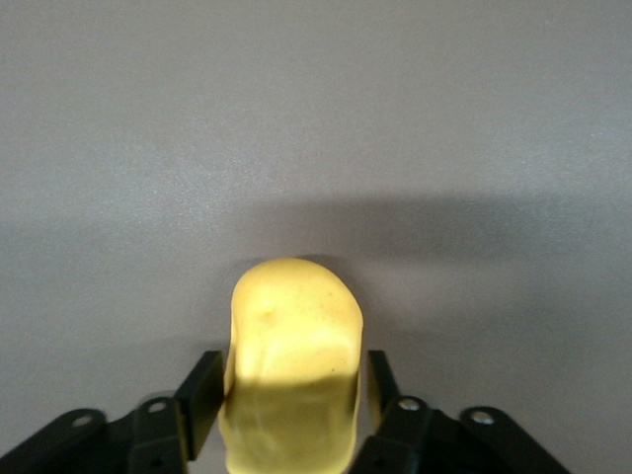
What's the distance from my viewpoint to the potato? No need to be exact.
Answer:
roughly 0.13 m
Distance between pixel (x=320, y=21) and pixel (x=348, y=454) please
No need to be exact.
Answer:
roughly 0.18 m
